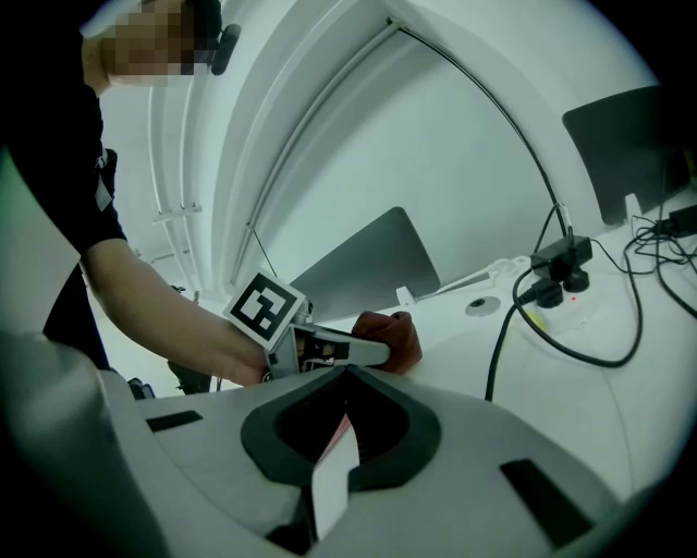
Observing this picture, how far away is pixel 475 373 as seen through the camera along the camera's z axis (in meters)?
0.151

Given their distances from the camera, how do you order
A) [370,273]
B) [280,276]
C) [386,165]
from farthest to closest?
[280,276], [386,165], [370,273]

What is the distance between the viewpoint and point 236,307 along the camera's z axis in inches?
5.70

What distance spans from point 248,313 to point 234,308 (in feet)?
0.053

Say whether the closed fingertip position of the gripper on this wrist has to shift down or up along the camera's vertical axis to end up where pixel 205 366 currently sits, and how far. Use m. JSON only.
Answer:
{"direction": "down", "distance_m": 0.043}

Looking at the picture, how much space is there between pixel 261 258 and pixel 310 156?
1105 mm

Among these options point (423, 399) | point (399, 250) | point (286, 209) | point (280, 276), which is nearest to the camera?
point (423, 399)

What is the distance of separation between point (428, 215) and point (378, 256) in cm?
30.2

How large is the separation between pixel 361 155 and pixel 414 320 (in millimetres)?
692

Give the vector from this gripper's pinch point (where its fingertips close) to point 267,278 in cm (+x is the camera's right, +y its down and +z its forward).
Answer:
(-7.7, -5.6, 5.3)

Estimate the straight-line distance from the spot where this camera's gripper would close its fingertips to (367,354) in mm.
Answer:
84

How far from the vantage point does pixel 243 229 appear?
145.0 cm

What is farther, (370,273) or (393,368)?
(370,273)

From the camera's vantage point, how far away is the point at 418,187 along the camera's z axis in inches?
21.33

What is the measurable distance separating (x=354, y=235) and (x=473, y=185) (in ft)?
1.454

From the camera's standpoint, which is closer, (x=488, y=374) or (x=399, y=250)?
(x=488, y=374)

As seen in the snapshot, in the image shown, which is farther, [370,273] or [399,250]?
[370,273]

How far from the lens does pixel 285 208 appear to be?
1029 millimetres

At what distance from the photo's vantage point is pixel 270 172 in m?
0.965

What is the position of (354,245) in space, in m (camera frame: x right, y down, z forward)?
(0.016, -0.107, 0.484)

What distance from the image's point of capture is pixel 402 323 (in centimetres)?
19.7

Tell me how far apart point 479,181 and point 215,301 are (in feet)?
12.688

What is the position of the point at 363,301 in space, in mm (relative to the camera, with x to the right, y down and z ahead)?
(48, 67, 554)

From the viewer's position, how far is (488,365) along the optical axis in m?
0.148

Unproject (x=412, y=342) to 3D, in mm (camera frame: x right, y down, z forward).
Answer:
(77, 74, 187)

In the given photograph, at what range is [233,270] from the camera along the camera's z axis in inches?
87.61

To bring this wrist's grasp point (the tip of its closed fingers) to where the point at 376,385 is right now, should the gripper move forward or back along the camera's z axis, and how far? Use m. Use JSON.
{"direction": "back", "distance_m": 0.027}
